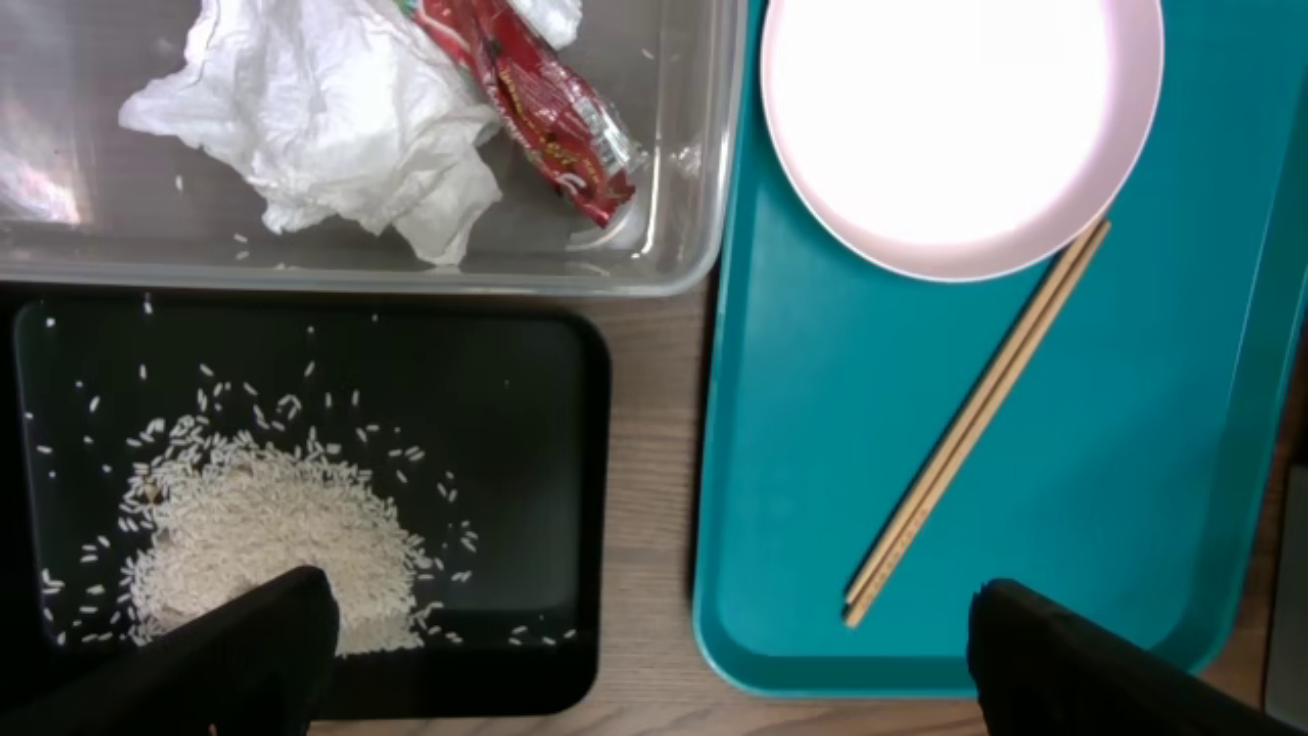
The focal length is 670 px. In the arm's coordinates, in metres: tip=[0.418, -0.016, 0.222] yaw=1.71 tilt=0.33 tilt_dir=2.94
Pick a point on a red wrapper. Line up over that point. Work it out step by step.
Red wrapper: pixel (561, 121)
Where the gripper would land: (598, 373)
Gap right in the picture ≈ -0.016 m
Gap up in the picture ≈ 0.107 m
Picture right, in the arm's axes = (cos(yaw), sin(yaw)) = (cos(1.71), sin(1.71)) = (-0.139, 0.990)
Picture up, in the arm's axes = (-sin(yaw), cos(yaw)) = (-0.990, -0.139)
Move = gap right × picture right + gap up × picture up = -0.016 × (-0.139, 0.990) + 0.107 × (-0.990, -0.139) = (-0.104, -0.031) m
Goal = tip + move = (0.418, -0.016) + (-0.104, -0.031) = (0.314, -0.047) m
Length of the move = √((-0.104)² + (-0.031)²) = 0.109 m
Lined up before the move (within 0.02 m)? 0.109 ≥ 0.02, so no
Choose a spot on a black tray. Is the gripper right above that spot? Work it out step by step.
Black tray: pixel (487, 379)
Where the gripper would land: (598, 373)
Gap right in the picture ≈ -0.052 m
Gap up in the picture ≈ -0.002 m
Picture right, in the arm's axes = (cos(yaw), sin(yaw)) = (cos(1.71), sin(1.71)) = (-0.139, 0.990)
Picture up, in the arm's axes = (-sin(yaw), cos(yaw)) = (-0.990, -0.139)
Move = gap right × picture right + gap up × picture up = -0.052 × (-0.139, 0.990) + (-0.002) × (-0.990, -0.139) = (0.009, -0.051) m
Goal = tip + move = (0.418, -0.016) + (0.009, -0.051) = (0.427, -0.067) m
Length of the move = √(0.009² + (-0.051)²) = 0.052 m
Lined up (within 0.02 m)? 0.052 ≥ 0.02, so no
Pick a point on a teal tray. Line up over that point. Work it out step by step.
Teal tray: pixel (1096, 508)
Where the gripper would land: (598, 373)
Gap right in the picture ≈ 0.269 m
Gap up in the picture ≈ -0.074 m
Picture right, in the arm's axes = (cos(yaw), sin(yaw)) = (cos(1.71), sin(1.71)) = (-0.139, 0.990)
Picture up, in the arm's axes = (-sin(yaw), cos(yaw)) = (-0.990, -0.139)
Move = gap right × picture right + gap up × picture up = 0.269 × (-0.139, 0.990) + (-0.074) × (-0.990, -0.139) = (0.036, 0.277) m
Goal = tip + move = (0.418, -0.016) + (0.036, 0.277) = (0.454, 0.261) m
Length of the move = √(0.036² + 0.277²) = 0.279 m
Lined up before the move (within 0.02 m)? 0.279 ≥ 0.02, so no
